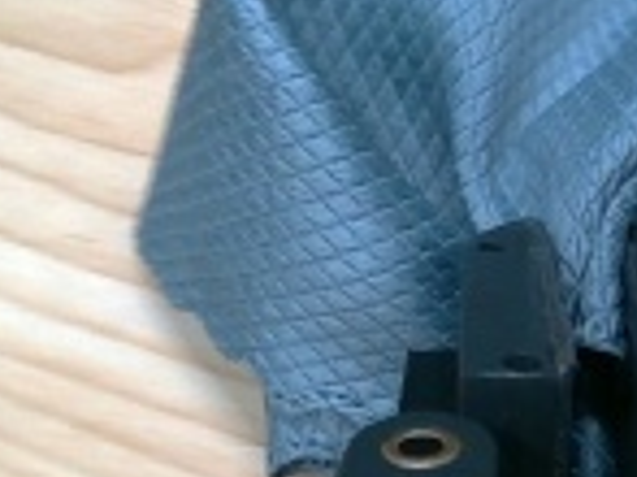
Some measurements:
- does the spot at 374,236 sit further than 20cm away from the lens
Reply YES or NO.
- NO
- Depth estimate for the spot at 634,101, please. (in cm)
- Maybe 10.1cm.
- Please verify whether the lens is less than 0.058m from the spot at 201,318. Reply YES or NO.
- NO
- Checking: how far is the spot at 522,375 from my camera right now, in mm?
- About 72mm.
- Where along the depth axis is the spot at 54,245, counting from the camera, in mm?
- About 154mm from the camera.
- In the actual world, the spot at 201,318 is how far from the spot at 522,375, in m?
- Approximately 0.068m.
